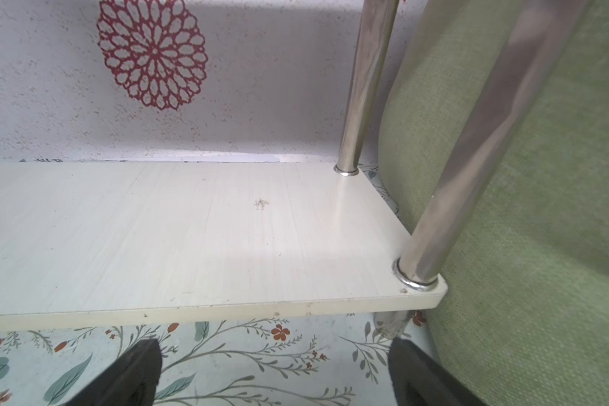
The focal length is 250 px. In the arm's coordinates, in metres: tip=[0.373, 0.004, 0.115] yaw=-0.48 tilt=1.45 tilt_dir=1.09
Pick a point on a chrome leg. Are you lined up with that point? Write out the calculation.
Chrome leg: pixel (548, 17)
Spot straight below the gripper: (273, 405)
Error right in the image ~ 0.103 m
Error up in the image ~ 0.068 m
Image right, in the arm's axes = (cos(yaw), sin(yaw)) = (cos(-0.48), sin(-0.48)) = (0.887, -0.462)
Image up, in the arm's axes = (-sin(yaw), cos(yaw)) = (0.462, 0.887)
Move = error right * image right + error up * image up = 0.103 * (0.887, -0.462) + 0.068 * (0.462, 0.887) = (0.123, 0.013) m
New position = tip + move = (0.373, 0.004) + (0.123, 0.013) = (0.496, 0.017) m
Distance to move = sqrt(0.123**2 + 0.013**2) = 0.124 m
Lined up (within 0.02 m)? 0.124 >= 0.02, so no
